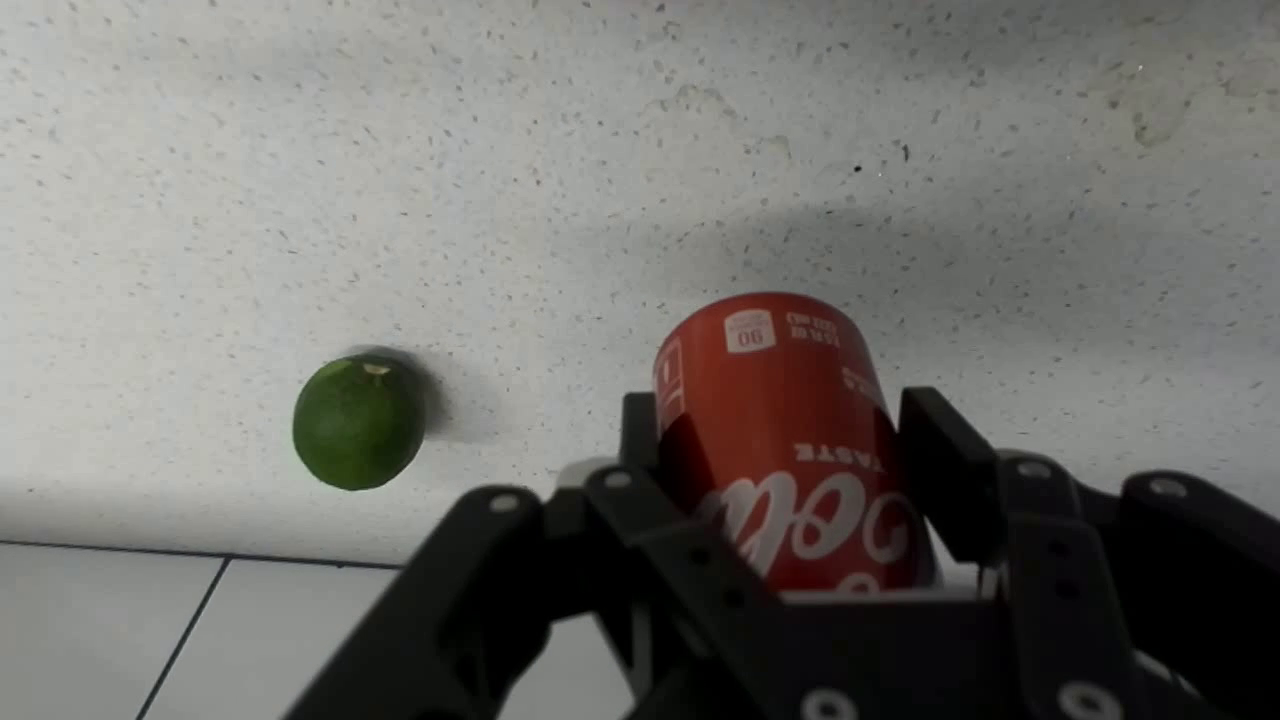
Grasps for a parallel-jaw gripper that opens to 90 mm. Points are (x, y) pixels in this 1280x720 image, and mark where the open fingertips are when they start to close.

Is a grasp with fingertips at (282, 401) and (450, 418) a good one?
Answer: Yes

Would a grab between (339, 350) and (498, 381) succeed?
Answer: No

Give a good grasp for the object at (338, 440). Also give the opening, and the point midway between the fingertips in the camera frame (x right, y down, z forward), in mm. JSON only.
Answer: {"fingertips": [[282, 376], [446, 442]], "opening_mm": 79, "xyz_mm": [-132, 28, 344]}

